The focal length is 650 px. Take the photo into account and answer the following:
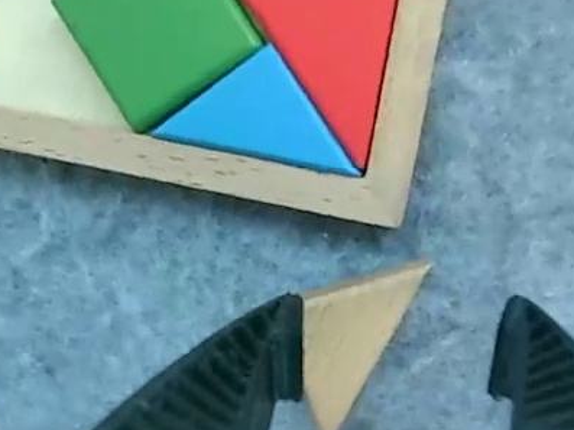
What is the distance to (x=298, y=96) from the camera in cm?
13.7

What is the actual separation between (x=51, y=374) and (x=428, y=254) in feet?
0.322

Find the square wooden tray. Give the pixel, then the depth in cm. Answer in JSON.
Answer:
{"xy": [411, 31], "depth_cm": 13.1}

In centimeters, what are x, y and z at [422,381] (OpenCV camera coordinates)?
(3.1, 3.8, 14.9)

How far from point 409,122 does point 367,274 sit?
0.118 feet

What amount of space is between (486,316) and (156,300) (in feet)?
0.254

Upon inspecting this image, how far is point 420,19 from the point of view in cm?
13.0

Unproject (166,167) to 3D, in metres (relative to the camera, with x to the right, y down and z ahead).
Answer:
(-0.026, -0.011, 0.147)

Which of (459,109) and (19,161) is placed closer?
(459,109)

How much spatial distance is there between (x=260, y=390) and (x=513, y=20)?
9.0 centimetres

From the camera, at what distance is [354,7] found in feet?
0.432

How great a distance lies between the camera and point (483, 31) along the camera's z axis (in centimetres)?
13.4

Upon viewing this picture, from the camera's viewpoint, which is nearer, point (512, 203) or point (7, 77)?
point (512, 203)

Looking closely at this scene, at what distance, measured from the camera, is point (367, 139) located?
13.6cm

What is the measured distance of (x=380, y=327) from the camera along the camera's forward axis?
0.462 ft

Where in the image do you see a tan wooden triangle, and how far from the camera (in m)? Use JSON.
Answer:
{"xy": [350, 335], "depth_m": 0.143}

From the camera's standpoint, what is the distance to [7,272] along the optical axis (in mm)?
170

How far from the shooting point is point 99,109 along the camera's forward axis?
6.06 inches
